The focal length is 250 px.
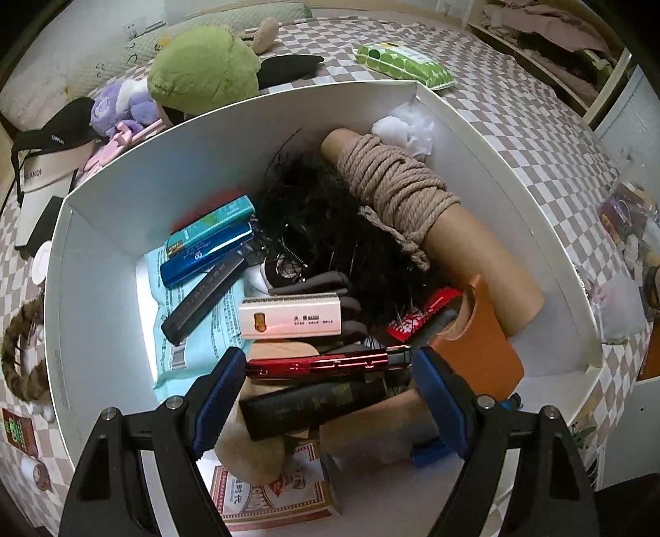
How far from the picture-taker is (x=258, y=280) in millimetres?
172

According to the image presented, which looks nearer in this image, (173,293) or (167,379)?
(167,379)

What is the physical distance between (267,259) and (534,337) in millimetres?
209

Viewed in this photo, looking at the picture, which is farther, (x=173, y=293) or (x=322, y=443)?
(x=173, y=293)

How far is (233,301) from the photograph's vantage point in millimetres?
161

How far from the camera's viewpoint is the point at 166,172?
149 mm

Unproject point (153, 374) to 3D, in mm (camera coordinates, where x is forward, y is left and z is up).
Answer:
(175, 154, -81)

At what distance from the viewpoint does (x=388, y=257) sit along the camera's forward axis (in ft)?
0.527

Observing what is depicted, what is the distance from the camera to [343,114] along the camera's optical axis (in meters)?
0.170

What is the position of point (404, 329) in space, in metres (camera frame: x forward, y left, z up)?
(0.147, -0.046, -0.028)

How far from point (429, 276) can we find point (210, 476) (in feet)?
0.769

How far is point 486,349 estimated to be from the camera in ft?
0.394

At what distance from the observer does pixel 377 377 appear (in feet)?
0.429

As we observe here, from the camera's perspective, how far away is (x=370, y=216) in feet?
0.575

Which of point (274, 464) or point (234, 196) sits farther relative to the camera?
point (234, 196)

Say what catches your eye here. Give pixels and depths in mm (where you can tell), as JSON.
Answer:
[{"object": "slim red lighter", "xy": [318, 364], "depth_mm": 124}, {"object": "white box", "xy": [474, 148], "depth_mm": 143}, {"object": "rope-wound cardboard tube", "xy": [429, 215]}]
